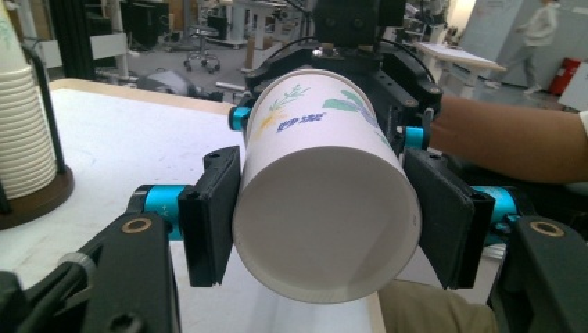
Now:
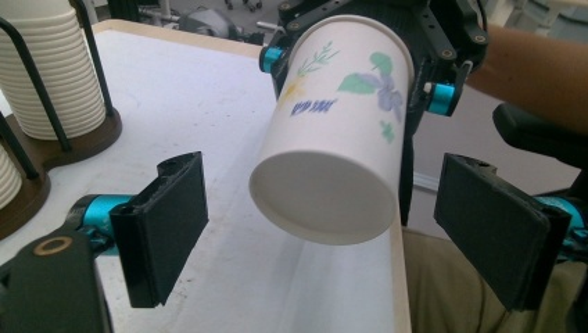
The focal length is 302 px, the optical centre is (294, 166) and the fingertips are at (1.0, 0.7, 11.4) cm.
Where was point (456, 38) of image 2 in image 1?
[414, 92]
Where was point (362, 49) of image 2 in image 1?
[331, 86]
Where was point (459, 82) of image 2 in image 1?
[425, 125]
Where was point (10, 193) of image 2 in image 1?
out of view
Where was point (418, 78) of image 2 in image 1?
[389, 121]
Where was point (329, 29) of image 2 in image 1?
[293, 79]
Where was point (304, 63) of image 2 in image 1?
[275, 102]
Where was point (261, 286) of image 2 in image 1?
out of view
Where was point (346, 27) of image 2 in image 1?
[310, 76]
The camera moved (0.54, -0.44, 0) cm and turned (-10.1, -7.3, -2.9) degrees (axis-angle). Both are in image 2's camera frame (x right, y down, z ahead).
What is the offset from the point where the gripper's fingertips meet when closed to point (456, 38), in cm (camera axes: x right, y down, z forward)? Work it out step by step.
Match in image 1: (414, 92)
Lens distortion: small, but the parallax is too slight for a reliable depth
Depth by eye ~ 17.0 cm
Right of the camera ~ 9.3 cm
Down from the camera ~ -7.3 cm
From the fingertips = (right, down, depth) - fingertips = (9.3, -7.3, 17.0) - (1.0, 0.7, 11.4) = (8.3, -8.0, 5.6) cm
Between the fingers? no
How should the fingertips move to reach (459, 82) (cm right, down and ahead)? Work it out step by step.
Match in image 1: (425, 125)
Lens distortion: too large to triangulate
Depth by eye ~ 15.4 cm
Right of the camera = (x - centre x) * depth / focal length = (459 - 294) * 15.4 / 302 = 8.4 cm
Down from the camera = (y - centre y) * depth / focal length = (82 - 166) * 15.4 / 302 = -4.3 cm
From the fingertips = (right, down, depth) - fingertips = (8.4, -4.3, 15.4) - (1.0, 0.7, 11.4) = (7.4, -5.0, 4.0) cm
Between the fingers? no
